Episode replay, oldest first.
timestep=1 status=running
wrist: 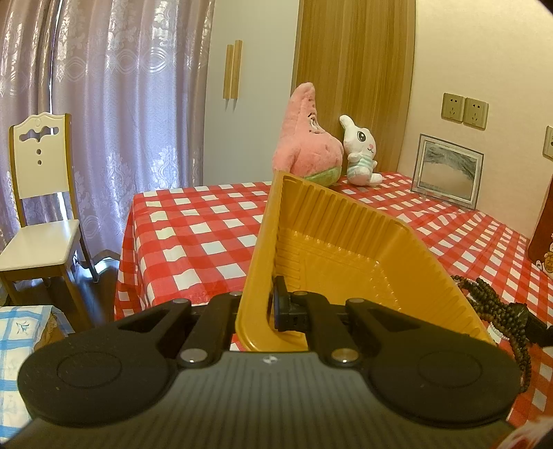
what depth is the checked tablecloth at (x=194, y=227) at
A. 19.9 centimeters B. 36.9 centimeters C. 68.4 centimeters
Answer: B.
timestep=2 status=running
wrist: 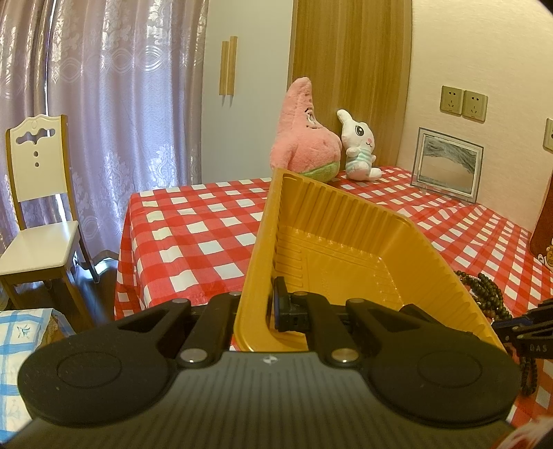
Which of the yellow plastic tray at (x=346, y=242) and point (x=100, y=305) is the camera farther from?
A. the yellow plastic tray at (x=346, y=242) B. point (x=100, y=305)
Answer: B.
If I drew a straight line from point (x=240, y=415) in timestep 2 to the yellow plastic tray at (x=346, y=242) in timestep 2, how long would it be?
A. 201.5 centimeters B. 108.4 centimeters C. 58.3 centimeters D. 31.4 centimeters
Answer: D.
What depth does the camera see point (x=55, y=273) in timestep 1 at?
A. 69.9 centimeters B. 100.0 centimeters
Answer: A.
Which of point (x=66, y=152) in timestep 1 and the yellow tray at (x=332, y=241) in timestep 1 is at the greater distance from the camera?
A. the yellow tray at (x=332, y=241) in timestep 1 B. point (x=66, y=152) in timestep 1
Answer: B.
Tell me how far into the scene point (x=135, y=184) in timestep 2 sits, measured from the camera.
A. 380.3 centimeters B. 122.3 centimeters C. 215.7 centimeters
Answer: B.
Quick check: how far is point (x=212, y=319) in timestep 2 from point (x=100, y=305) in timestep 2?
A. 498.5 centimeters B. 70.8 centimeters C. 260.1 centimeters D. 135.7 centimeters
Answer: D.
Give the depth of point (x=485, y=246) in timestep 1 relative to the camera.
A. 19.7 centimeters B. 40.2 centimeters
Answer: B.
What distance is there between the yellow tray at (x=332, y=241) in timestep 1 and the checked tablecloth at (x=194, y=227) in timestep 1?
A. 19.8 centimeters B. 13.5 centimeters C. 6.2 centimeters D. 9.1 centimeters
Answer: A.
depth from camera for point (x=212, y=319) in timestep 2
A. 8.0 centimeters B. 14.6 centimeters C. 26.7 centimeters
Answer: A.
